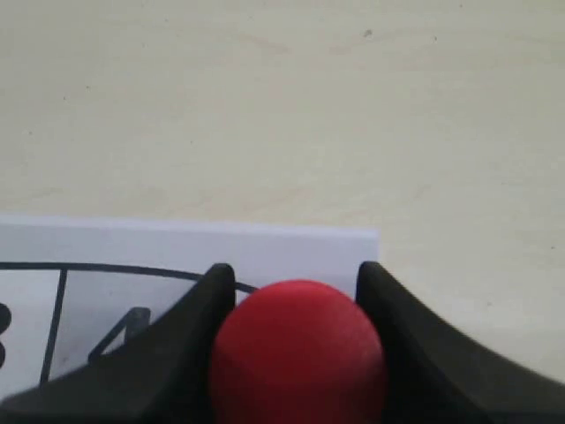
**distance camera the point at (426, 78)
No need to be exact.**
Close to 17 centimetres.

**distance camera the point at (348, 288)
No need to be exact.**
Close to 14 centimetres.

**distance camera the point at (367, 408)
No need to be exact.**
Close to 8 centimetres.

**distance camera the point at (538, 94)
No need to be exact.**
Close to 17 centimetres.

